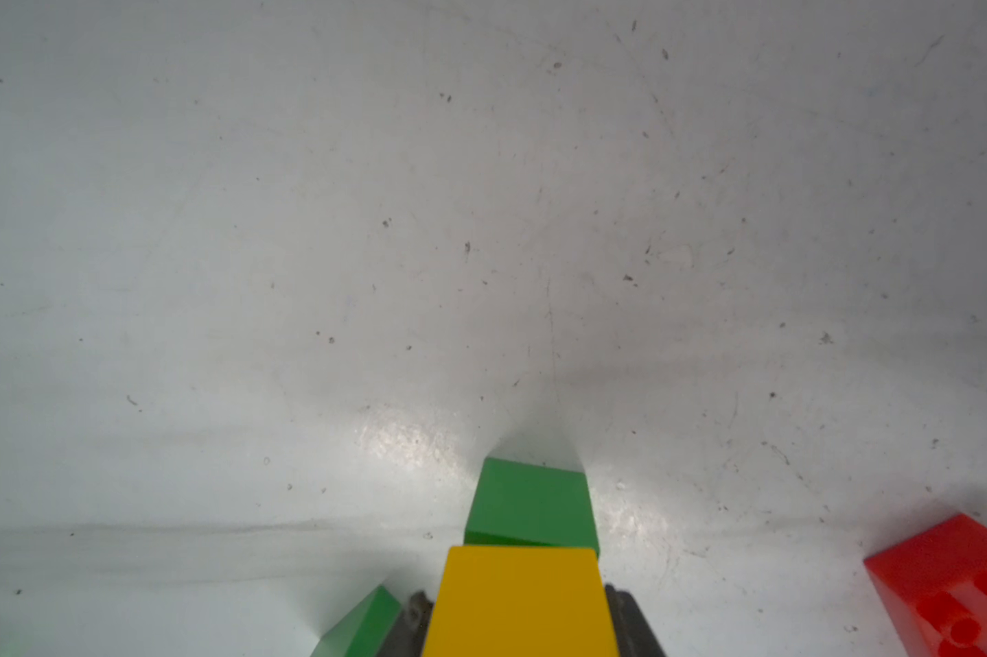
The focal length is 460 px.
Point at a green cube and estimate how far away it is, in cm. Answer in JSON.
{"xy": [532, 507], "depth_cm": 12.3}
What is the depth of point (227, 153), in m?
0.129
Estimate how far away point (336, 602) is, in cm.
15.6
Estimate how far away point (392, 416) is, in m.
0.141
